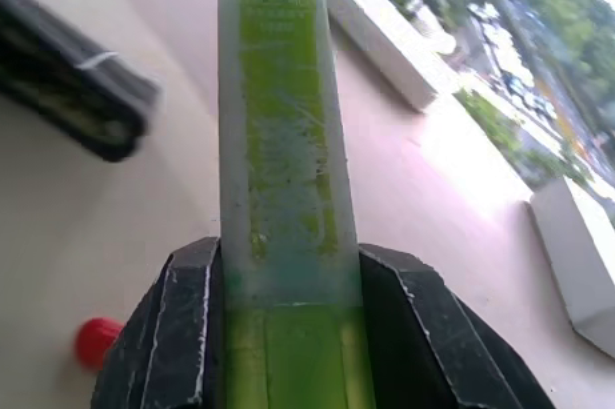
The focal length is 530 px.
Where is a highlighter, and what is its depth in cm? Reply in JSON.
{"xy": [279, 187], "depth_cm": 9.4}
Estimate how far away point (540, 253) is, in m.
0.45
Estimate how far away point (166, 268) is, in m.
0.08
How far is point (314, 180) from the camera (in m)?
0.10
